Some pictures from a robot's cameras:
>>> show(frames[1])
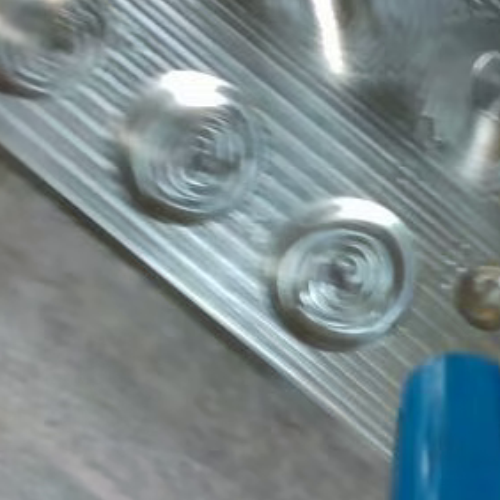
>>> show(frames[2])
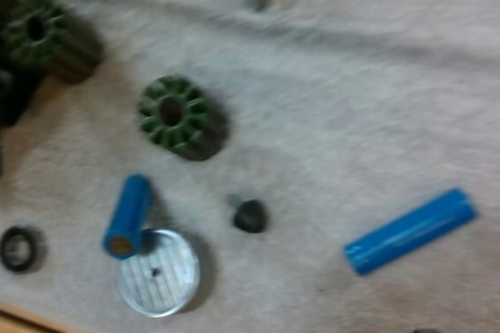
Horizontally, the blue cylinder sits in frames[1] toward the right.
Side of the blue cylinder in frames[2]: right.
